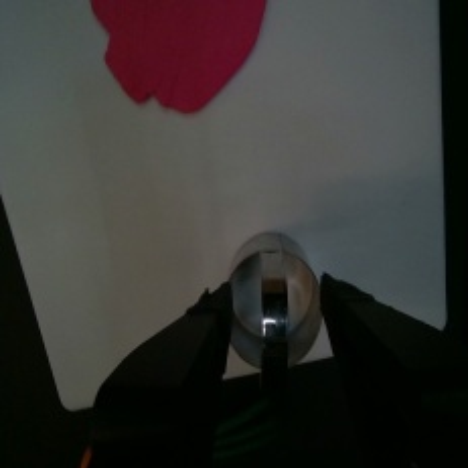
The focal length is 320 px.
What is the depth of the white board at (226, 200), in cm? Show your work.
Physical size: about 27.9 cm
Endpoints: (7, 205), (440, 196)
Apparent size = sqrt((440 - 7)^2 + (205 - 196)^2) = 433 px
Depth = focal length * physical size / apparent size = 320 * 27.9 / 433 = 20.6 cm
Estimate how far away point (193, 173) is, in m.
0.199
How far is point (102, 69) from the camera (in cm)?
18.6
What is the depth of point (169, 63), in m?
0.185
